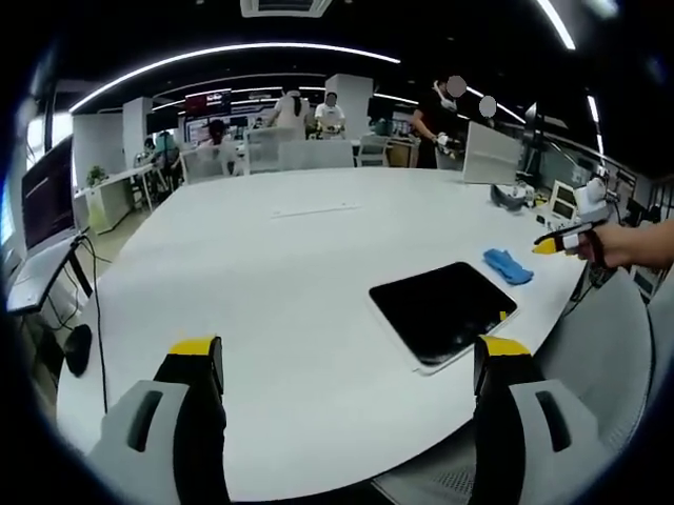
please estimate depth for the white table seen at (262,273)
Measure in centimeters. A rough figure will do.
about 39 centimeters

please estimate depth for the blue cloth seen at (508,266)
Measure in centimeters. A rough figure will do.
about 39 centimeters

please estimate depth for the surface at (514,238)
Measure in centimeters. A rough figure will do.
about 55 centimeters

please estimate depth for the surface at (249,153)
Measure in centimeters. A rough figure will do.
about 166 centimeters

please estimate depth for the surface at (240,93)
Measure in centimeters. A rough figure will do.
about 391 centimeters

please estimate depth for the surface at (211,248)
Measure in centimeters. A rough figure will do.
about 46 centimeters

